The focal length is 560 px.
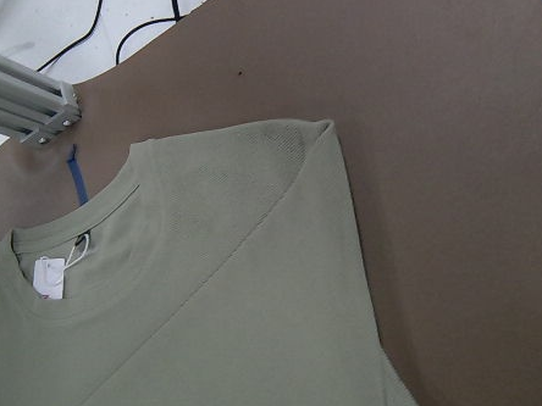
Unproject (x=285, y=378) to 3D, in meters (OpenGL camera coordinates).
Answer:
(0.010, -0.125, -0.399)

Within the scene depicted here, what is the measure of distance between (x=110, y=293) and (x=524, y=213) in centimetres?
33.4

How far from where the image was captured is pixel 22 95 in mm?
474

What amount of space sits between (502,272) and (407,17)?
0.191 meters

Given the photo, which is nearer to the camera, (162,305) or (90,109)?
(162,305)

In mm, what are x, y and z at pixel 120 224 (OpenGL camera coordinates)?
(-132, -19, -495)

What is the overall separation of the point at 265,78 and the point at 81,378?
301 millimetres

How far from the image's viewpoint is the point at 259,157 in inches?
17.43

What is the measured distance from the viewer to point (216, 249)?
17.62 inches

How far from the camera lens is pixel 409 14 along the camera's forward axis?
1.336 feet

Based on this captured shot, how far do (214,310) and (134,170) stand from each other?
0.148 metres

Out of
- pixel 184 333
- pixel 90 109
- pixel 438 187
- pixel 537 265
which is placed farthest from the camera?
pixel 90 109

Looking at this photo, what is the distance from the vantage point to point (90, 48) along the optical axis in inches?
27.53

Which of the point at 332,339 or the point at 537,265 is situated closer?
the point at 537,265

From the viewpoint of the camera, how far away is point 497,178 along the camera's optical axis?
36.2cm

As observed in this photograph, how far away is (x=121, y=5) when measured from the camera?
68.7 cm

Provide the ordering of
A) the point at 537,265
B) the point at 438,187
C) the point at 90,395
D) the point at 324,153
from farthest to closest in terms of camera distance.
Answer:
the point at 90,395 > the point at 324,153 > the point at 438,187 > the point at 537,265

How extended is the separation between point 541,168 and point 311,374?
202 millimetres

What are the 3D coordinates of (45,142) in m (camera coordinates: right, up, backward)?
(-0.216, 0.059, -0.543)

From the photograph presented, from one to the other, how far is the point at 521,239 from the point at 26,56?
0.663 metres

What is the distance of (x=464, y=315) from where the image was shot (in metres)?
0.357

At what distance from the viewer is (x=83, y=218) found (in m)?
0.515

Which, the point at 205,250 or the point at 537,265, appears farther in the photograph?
the point at 205,250
